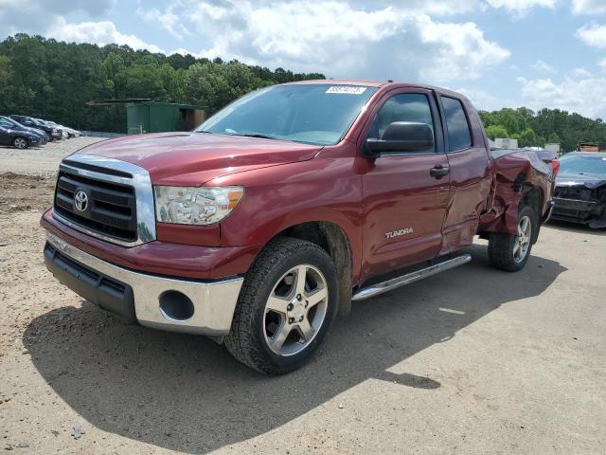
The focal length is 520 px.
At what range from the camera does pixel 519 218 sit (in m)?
6.12

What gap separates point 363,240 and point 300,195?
0.74 meters

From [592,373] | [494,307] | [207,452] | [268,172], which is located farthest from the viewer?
[494,307]

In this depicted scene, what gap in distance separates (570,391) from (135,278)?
9.26 feet

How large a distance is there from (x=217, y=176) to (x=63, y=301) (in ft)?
7.07

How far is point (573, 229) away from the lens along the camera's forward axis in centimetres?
1018

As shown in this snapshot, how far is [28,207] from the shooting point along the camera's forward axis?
7984 mm

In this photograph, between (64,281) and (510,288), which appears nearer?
(64,281)

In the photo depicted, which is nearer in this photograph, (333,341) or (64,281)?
(64,281)

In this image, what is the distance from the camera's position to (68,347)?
137 inches

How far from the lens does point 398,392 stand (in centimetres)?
322

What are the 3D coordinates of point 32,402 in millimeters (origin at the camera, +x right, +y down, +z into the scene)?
(-1477, 954, 2840)

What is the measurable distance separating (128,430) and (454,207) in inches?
128

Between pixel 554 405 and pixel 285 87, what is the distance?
3.19 metres

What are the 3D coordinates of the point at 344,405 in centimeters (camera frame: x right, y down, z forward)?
(24, 104, 303)

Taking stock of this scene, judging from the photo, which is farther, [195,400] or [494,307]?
[494,307]

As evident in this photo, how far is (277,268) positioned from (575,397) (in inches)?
82.1

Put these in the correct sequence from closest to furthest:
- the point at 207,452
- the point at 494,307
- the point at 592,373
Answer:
the point at 207,452
the point at 592,373
the point at 494,307

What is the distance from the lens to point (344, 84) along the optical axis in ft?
14.0

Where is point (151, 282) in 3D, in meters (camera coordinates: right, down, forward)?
(-0.81, 0.29, 2.77)

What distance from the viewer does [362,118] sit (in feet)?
12.4

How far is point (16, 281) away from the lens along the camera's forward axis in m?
4.56

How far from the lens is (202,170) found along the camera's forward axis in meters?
2.91
